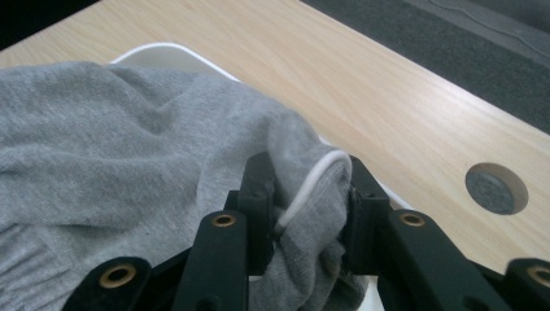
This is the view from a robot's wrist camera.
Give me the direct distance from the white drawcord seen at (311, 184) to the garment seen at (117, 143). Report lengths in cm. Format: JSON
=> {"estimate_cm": 8.4}
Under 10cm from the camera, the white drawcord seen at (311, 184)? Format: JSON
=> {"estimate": true}
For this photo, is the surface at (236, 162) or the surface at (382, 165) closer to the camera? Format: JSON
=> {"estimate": "surface at (236, 162)"}
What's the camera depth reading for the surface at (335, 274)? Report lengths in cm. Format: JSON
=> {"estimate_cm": 8.6}
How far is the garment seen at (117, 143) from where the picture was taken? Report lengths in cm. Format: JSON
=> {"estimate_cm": 11.6}
